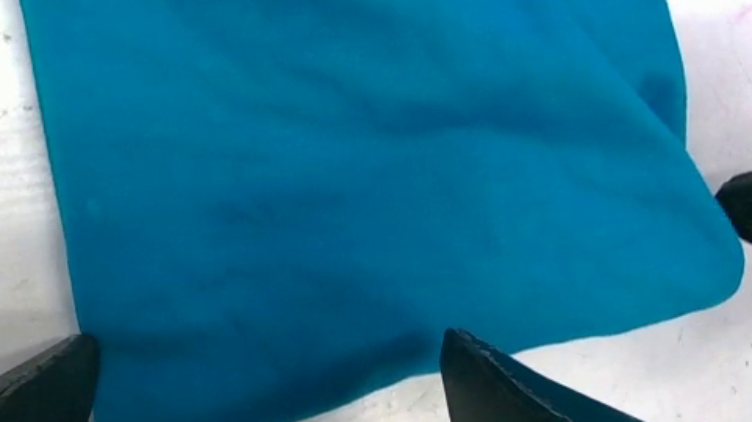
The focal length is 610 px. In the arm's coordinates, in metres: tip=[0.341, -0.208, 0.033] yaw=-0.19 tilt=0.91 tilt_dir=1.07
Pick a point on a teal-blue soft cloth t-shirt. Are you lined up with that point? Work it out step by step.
Teal-blue soft cloth t-shirt: at (365, 102)
Spot straight below the gripper: (250, 332)
Gap right in the picture ≈ 0.030 m
Gap up in the picture ≈ 0.063 m
Picture right, in the arm's axes = (cos(yaw), sin(yaw)) = (cos(-0.19), sin(-0.19)) = (0.982, -0.189)
Picture up, in the arm's axes = (-sin(yaw), cos(yaw)) = (0.189, 0.982)
Move = gap right × picture right + gap up × picture up = 0.030 × (0.982, -0.189) + 0.063 × (0.189, 0.982) = (0.041, 0.056) m
Goal = tip + move = (0.341, -0.208) + (0.041, 0.056) = (0.382, -0.152) m
Length of the move = √(0.041² + 0.056²) = 0.069 m
Lined up (within 0.02 m)? 0.069 ≥ 0.02, so no
